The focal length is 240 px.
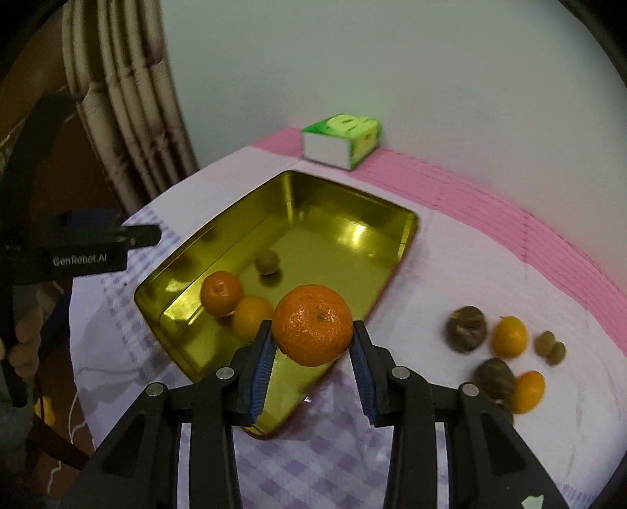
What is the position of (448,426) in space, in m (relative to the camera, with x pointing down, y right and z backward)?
(0.057, 0.048, -0.061)

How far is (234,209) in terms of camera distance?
248 mm

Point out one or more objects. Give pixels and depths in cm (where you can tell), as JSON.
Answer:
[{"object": "tray", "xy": [396, 250]}, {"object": "mandarin", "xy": [312, 330], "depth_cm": 10.0}]

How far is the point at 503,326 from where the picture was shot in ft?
0.524

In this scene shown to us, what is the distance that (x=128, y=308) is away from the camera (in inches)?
8.75

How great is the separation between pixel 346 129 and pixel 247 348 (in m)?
0.371

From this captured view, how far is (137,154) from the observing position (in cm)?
74.5

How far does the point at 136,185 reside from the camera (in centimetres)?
84.0

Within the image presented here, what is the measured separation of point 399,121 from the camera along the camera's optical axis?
370mm

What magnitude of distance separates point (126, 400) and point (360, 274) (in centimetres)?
27.1

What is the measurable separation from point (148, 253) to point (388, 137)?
0.459 metres

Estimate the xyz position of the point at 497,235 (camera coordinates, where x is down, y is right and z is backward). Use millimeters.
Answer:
(-42, 260, -263)

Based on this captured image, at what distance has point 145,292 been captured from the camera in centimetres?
18.7

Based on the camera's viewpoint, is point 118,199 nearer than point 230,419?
No

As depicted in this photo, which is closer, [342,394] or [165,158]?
[342,394]

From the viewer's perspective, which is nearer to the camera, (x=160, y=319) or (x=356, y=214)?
(x=160, y=319)

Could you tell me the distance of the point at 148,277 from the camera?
18.7cm

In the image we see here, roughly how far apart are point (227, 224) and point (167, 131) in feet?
3.189
